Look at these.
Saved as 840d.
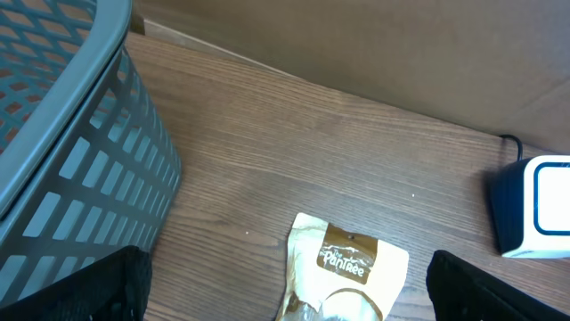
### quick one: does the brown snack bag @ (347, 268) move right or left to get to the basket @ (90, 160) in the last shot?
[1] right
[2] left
[2]

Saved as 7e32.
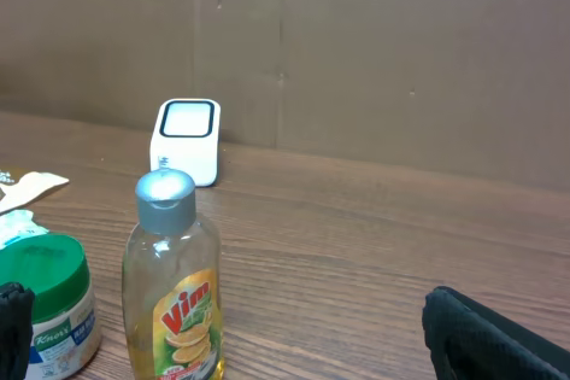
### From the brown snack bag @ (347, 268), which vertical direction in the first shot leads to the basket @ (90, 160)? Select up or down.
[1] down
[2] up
[2]

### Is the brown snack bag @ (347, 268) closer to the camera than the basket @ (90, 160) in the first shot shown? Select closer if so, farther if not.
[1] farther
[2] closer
[1]

